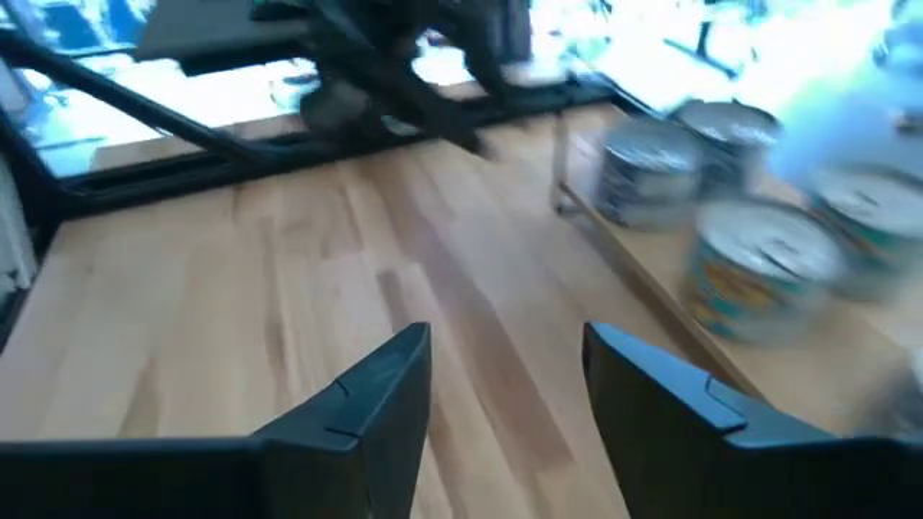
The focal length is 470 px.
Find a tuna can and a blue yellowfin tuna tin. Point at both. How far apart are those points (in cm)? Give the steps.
Tuna can: pixel (867, 199), depth ~ 32.9 cm
Blue yellowfin tuna tin: pixel (767, 261), depth ~ 28.8 cm
Difference in the image plane ~ 10.7 cm
Depth difference = 32.9 - 28.8 = 4.1 cm
Straight-line distance = sqrt(difference in the image plane**2 + depth difference**2) = sqrt(10.7**2 + 4.1**2) = 11.5 cm
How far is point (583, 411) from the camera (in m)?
0.334
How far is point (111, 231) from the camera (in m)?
0.507
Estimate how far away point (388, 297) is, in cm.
42.2
